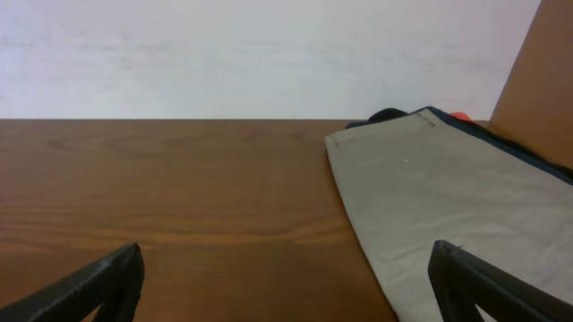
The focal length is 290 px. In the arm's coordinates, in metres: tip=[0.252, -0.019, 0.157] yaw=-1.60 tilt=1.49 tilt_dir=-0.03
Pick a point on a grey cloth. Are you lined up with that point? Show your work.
Grey cloth: pixel (432, 186)
Going straight down, the gripper lands: below the picture
Offset right in the picture ≈ 0.190 m
Offset up in the picture ≈ 0.240 m
Picture right, in the arm's axes = (cos(yaw), sin(yaw)) = (cos(-1.60), sin(-1.60)) = (-0.029, -1.000)
Picture up, in the arm's axes = (-sin(yaw), cos(yaw)) = (1.000, -0.029)
Move = offset right * picture right + offset up * picture up = 0.190 * (-0.029, -1.000) + 0.240 * (1.000, -0.029) = (0.234, -0.197) m
Goal = tip + move = (0.252, -0.019) + (0.234, -0.197) = (0.486, -0.216) m
Distance to move = sqrt(0.234^2 + (-0.197)^2) = 0.306 m
Lined up (within 0.02 m)? 0.306 >= 0.02, so no
